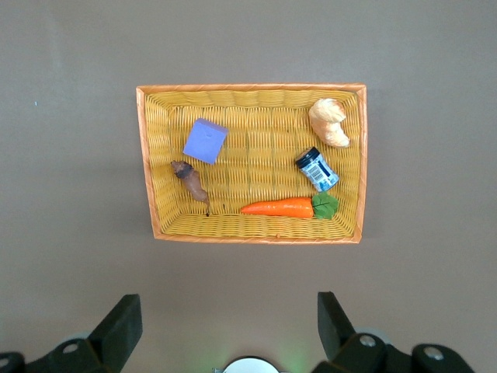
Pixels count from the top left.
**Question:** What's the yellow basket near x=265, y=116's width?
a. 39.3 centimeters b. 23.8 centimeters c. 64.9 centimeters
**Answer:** a

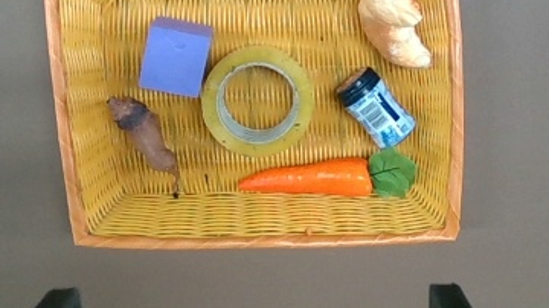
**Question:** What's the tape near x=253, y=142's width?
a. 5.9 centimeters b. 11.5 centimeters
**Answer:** b

